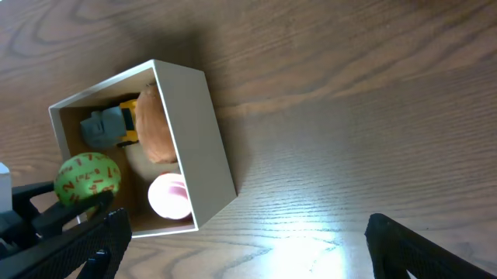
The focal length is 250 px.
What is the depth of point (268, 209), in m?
0.345
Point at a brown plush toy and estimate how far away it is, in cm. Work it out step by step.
Position in the image: (152, 127)
Edges: (142, 92), (162, 162)
Apparent span = sqrt((162 - 142)^2 + (162 - 92)^2) = 73 px
True span ≈ 9.0 cm
Depth = focal length * true span / apparent span = 250 * 9.0 / 73 = 30.8 cm
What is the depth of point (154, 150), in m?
0.296
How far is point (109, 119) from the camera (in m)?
0.340
